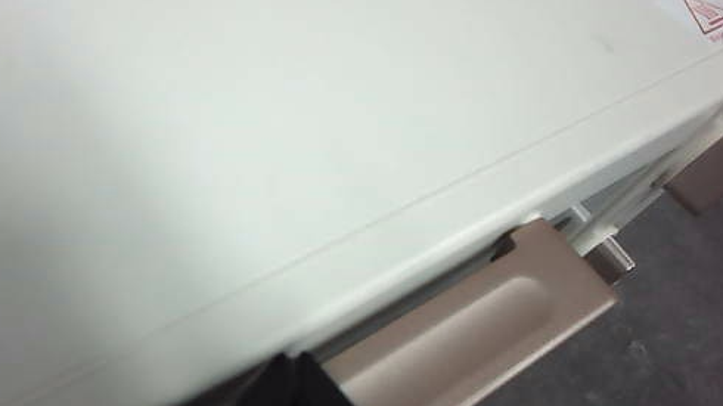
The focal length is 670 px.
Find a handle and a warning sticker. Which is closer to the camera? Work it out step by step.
Handle: at (483, 334), depth: about 14.1 cm
Warning sticker: at (714, 3), depth: about 19.9 cm
Comparison: 14.1 < 19.9
Closer to the camera: handle
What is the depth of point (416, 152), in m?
0.147
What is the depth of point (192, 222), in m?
0.129
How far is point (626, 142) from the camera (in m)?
0.160
